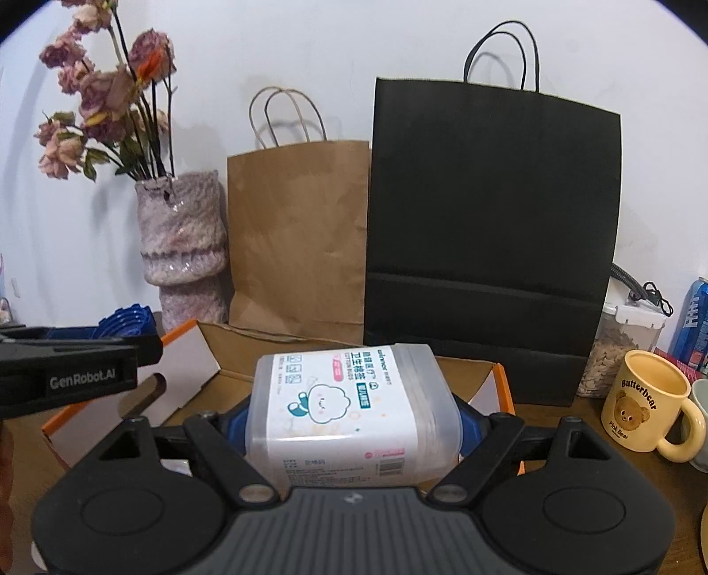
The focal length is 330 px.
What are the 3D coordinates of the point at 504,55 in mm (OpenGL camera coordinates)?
(188, 334, -281)

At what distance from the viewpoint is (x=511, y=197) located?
0.864ft

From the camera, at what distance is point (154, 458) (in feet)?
0.202

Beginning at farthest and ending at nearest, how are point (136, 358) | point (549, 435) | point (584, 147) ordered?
point (584, 147), point (136, 358), point (549, 435)

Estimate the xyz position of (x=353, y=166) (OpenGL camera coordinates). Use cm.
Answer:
(-0.2, 17.3, -34.5)

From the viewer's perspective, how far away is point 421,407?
113mm

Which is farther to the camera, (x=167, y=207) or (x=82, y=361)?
(x=167, y=207)

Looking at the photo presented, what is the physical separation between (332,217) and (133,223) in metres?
0.449

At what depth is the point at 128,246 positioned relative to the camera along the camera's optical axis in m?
0.548

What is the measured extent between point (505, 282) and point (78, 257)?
3.032 feet

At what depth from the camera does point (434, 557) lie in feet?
0.129

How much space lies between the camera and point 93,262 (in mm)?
600

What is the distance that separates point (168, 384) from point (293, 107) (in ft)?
1.252

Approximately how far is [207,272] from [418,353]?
1.185 feet

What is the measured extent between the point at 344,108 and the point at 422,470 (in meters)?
0.419

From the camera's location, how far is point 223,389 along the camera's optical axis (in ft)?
1.129

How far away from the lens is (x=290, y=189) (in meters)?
0.368

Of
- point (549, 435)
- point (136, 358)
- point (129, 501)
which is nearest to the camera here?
point (129, 501)

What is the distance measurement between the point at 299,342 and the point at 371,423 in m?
0.224

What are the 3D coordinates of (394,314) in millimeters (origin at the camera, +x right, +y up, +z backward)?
(40, 5, -336)

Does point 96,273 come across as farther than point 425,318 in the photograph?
Yes

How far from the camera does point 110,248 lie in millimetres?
566

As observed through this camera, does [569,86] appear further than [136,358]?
Yes
